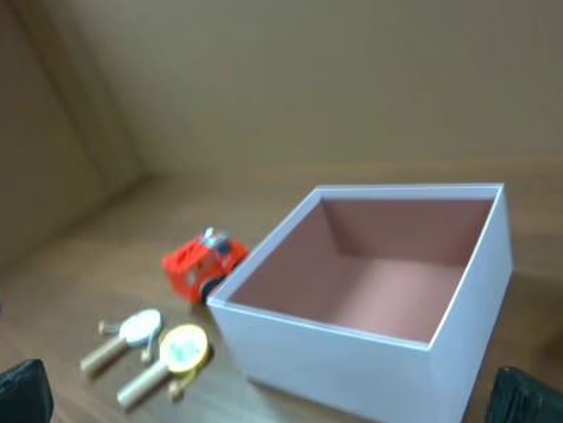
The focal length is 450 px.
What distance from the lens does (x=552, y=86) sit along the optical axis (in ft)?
1.76

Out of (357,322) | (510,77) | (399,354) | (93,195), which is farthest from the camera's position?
(93,195)

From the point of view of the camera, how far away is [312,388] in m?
0.35

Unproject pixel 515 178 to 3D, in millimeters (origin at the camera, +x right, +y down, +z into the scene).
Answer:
(284, -40, 548)

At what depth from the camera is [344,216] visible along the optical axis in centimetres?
48.2

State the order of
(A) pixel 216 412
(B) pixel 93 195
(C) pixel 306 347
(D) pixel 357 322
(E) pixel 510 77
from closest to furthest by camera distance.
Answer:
(C) pixel 306 347, (A) pixel 216 412, (D) pixel 357 322, (E) pixel 510 77, (B) pixel 93 195

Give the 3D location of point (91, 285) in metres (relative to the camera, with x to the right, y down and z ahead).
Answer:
(-0.290, 0.113, 0.681)

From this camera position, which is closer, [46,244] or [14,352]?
[14,352]

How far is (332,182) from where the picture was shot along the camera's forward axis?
71.6 centimetres

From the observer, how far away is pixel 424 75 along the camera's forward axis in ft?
2.03

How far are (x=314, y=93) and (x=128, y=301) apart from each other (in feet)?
1.41

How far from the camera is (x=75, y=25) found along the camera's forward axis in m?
1.00

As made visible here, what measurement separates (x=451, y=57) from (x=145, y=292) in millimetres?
509

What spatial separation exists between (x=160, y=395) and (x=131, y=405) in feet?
0.10

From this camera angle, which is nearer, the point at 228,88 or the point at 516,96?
the point at 516,96

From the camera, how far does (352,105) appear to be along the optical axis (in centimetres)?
70.7

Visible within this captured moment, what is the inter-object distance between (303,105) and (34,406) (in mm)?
717

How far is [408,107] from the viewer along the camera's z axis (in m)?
0.66

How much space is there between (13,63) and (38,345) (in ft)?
2.12

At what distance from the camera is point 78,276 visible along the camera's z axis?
72.8cm

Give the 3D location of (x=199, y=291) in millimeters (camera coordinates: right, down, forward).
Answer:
(-93, 91, 510)

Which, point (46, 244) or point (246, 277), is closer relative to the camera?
point (246, 277)

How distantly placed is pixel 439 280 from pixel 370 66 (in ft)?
1.16
